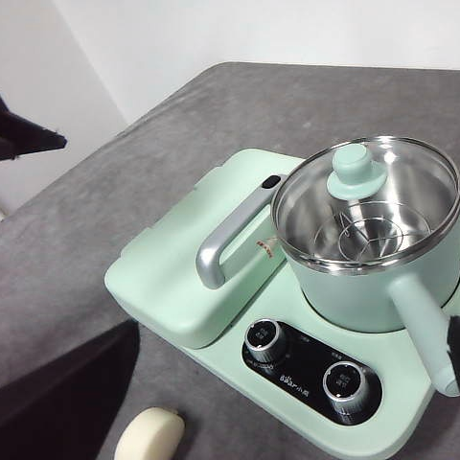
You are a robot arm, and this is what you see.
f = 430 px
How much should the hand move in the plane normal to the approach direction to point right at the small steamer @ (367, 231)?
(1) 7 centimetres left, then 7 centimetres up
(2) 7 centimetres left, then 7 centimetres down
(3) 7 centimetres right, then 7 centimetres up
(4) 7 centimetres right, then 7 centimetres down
4

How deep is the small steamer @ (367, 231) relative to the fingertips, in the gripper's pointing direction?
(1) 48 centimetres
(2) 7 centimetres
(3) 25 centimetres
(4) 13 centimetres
3

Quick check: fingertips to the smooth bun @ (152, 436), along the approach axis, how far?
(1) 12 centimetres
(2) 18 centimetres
2

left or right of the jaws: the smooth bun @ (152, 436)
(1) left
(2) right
1

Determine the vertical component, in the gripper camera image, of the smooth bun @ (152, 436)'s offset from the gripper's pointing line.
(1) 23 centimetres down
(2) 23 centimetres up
1

